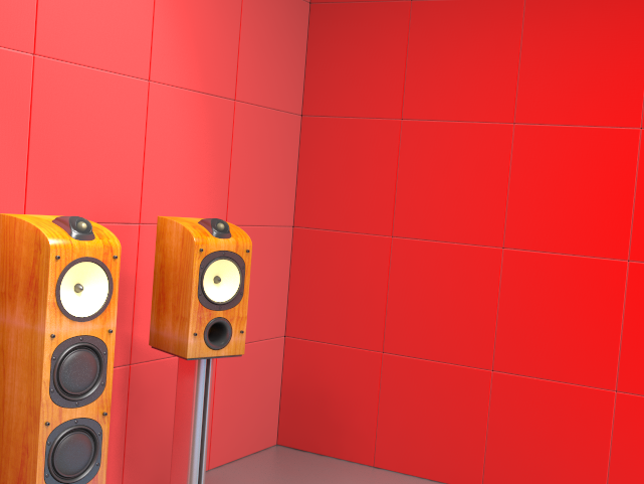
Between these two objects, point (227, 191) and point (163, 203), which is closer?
point (163, 203)

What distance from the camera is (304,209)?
158 inches

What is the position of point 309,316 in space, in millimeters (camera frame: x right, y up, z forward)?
(-52, -333, 4006)

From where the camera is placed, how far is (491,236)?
357 centimetres

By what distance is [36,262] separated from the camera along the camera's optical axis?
222cm

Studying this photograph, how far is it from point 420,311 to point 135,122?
1.40 m

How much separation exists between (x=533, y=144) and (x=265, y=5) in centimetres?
124

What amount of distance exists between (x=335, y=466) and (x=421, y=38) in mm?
1852

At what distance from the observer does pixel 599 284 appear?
3.34 m

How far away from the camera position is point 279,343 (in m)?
4.04

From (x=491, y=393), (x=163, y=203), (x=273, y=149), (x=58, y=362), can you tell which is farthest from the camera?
(x=273, y=149)

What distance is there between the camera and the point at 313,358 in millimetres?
3997

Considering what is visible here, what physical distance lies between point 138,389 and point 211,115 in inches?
42.0

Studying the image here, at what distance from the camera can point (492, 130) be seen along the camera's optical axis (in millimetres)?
3560

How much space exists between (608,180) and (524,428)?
3.38 feet

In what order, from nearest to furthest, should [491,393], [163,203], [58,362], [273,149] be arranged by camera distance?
[58,362]
[163,203]
[491,393]
[273,149]

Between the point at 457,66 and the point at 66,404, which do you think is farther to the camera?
the point at 457,66

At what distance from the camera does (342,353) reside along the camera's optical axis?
12.9 feet

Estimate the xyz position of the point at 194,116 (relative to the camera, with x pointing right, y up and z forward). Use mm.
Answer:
(-475, 470, 3388)

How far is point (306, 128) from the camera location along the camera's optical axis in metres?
4.01

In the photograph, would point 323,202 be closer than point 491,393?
No

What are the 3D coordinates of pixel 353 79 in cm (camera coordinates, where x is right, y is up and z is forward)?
(14, 70, 389)

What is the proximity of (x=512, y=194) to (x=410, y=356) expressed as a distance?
0.81 m
